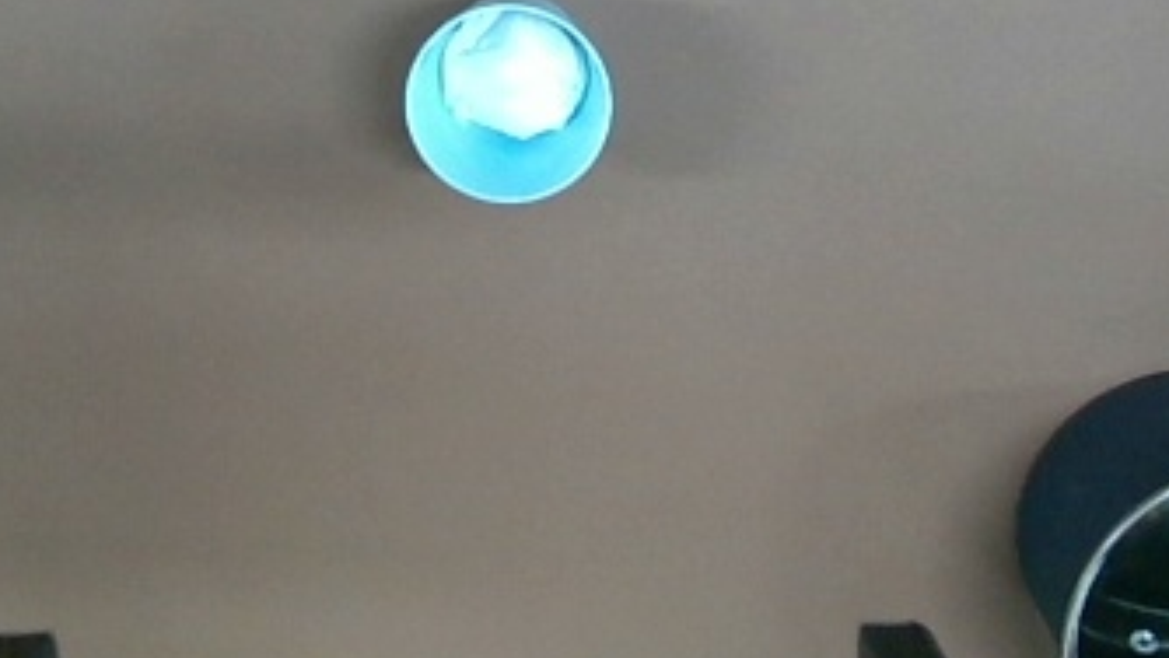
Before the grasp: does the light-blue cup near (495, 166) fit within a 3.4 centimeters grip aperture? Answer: No
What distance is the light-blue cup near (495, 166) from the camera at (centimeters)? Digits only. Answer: 55.9
